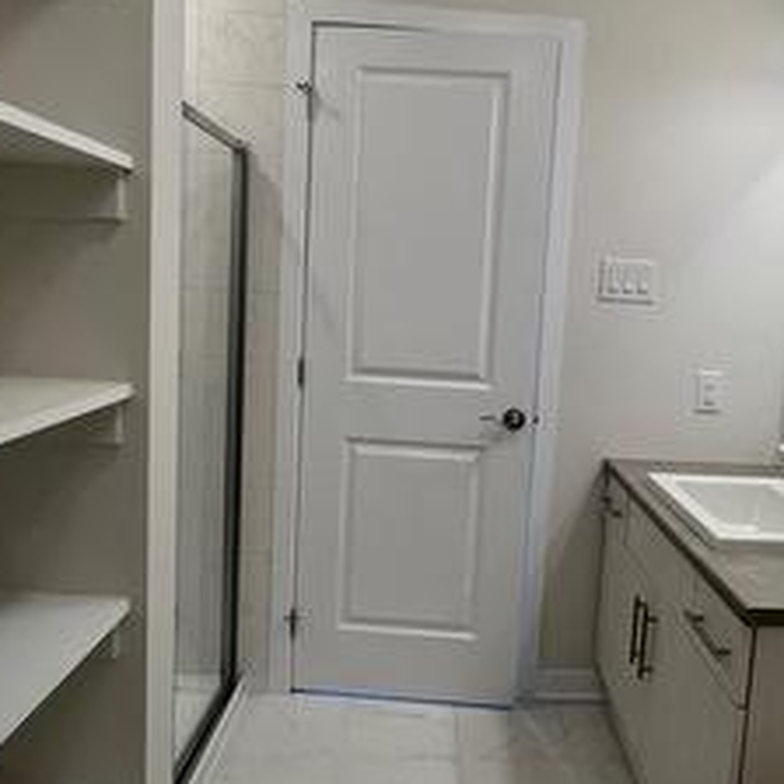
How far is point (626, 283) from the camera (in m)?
2.377
